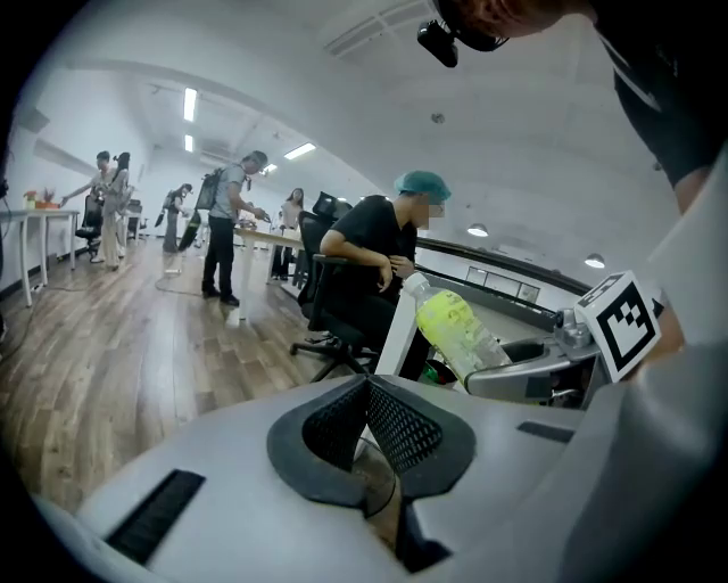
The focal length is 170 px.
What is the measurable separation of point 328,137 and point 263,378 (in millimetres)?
2847

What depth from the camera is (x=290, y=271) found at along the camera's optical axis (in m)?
3.07

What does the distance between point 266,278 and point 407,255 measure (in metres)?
2.58

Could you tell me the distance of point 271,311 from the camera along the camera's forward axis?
1.59 meters

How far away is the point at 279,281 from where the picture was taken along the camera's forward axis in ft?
8.64

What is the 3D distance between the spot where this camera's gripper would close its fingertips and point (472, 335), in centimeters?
11.1

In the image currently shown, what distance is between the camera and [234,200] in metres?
1.17

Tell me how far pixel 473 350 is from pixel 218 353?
1237 mm

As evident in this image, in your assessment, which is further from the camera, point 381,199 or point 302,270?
point 302,270

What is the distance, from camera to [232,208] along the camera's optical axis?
1210 millimetres

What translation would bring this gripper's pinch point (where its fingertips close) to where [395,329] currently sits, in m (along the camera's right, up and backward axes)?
(0.062, -0.038, -0.290)

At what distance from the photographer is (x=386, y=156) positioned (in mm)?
2663

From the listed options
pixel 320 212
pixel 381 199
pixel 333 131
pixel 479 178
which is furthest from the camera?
pixel 479 178

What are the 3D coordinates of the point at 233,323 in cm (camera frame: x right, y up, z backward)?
(-104.3, -25.9, -116.0)

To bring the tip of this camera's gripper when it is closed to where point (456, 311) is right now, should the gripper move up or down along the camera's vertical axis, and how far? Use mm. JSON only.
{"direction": "up", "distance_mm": 32}

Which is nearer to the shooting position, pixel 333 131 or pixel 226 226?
pixel 226 226

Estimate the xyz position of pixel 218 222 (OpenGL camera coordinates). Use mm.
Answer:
(-1281, 601, -1180)

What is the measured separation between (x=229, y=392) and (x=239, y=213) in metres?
1.48

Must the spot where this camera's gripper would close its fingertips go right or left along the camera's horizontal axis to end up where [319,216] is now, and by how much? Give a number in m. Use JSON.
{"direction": "left", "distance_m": 0.314}

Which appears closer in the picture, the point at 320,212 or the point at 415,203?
the point at 415,203

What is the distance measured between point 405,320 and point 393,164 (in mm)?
3544

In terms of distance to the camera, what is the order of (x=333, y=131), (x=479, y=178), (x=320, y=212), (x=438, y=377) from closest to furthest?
(x=438, y=377) → (x=320, y=212) → (x=333, y=131) → (x=479, y=178)

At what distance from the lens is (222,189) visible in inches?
42.92

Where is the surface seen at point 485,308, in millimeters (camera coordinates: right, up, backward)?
(222, -31, -283)

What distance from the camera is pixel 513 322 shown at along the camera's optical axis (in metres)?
0.25

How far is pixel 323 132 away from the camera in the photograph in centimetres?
183.0

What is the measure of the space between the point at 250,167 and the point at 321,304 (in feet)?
5.06
